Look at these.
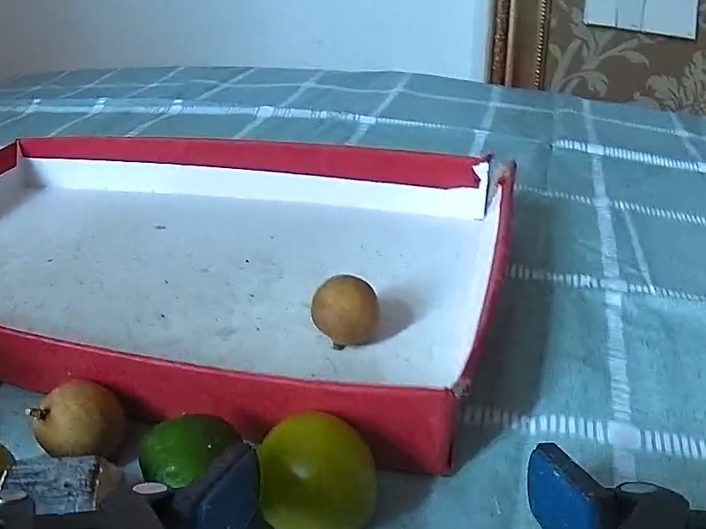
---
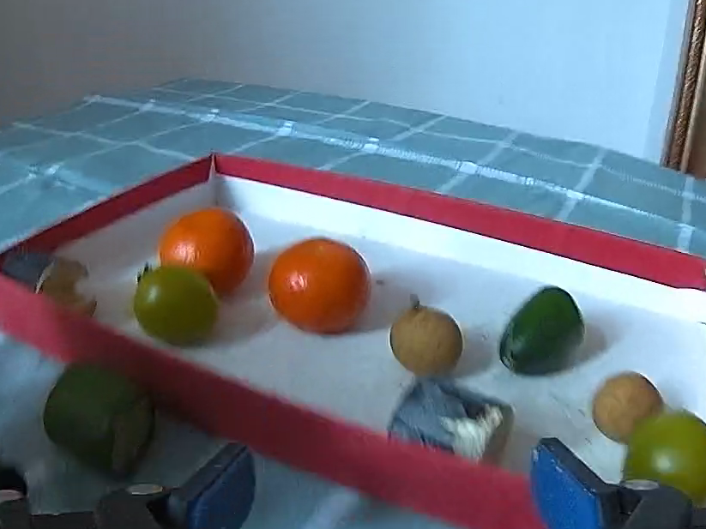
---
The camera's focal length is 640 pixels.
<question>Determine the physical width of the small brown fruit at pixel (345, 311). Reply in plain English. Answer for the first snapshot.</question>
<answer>Measured across, the small brown fruit at pixel (345, 311) comes to 0.027 m.</answer>
